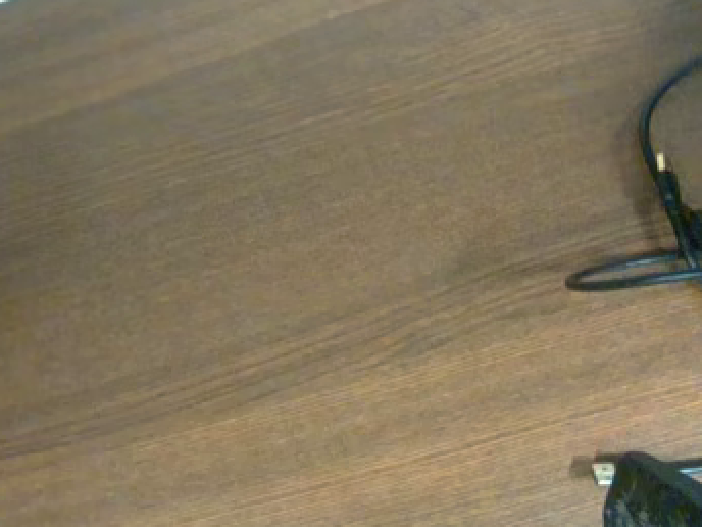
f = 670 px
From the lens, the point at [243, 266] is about 46.1 cm away.
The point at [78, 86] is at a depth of 53.9 cm.
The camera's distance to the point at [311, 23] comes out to 52.7 cm.
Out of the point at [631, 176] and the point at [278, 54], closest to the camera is the point at [631, 176].
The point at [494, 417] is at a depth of 40.5 cm.
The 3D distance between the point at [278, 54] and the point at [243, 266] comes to 18.0 cm.
